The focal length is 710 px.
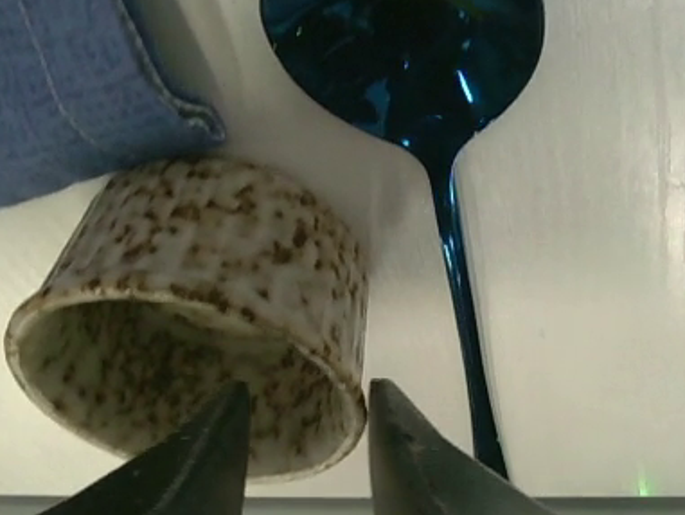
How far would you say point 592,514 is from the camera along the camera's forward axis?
0.779 ft

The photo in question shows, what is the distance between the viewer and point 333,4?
9.2 cm

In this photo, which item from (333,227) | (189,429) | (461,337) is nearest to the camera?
(189,429)

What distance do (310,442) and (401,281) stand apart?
1.65 inches

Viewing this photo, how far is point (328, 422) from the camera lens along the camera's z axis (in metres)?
0.152

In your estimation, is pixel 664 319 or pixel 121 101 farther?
pixel 664 319

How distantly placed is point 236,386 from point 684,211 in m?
0.093

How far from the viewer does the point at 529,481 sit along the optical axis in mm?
229

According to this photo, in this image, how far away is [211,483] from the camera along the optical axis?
0.094 m

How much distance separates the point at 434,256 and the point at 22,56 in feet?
0.294

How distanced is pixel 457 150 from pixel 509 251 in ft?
0.107

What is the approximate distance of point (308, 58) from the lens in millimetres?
102

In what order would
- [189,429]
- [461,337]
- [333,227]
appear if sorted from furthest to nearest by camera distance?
[461,337]
[333,227]
[189,429]

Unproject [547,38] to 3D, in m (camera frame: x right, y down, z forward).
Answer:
(0.033, -0.035, 0.115)

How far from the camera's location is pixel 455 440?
0.215m

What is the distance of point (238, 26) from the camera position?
119 mm

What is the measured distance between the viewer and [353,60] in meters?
0.100

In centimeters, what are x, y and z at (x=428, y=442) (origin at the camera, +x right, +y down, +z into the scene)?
(1.3, 2.8, 10.6)

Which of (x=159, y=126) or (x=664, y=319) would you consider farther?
(x=664, y=319)

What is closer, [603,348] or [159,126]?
[159,126]

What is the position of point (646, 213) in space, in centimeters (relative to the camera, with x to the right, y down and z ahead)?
(5.9, -0.8, 13.9)

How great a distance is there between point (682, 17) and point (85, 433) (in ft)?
0.457

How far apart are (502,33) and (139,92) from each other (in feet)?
0.206
